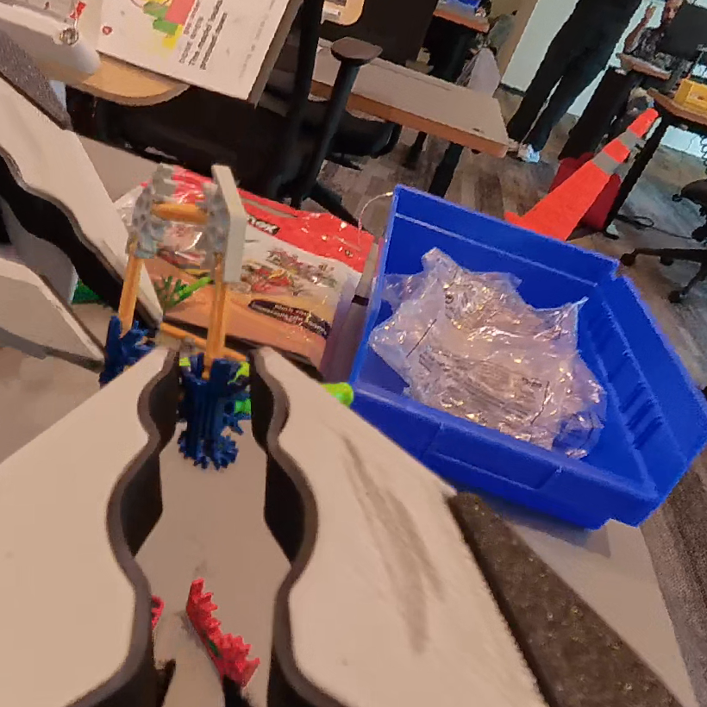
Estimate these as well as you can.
Measured from the camera, the spot at column 473, row 223 is 0.682 m away.
The difference in camera distance, the spot at column 629, row 373 minus the spot at column 295, row 653, is 0.493 m.
The estimated depth of the spot at column 79, row 197 from the camera is 0.175 m.
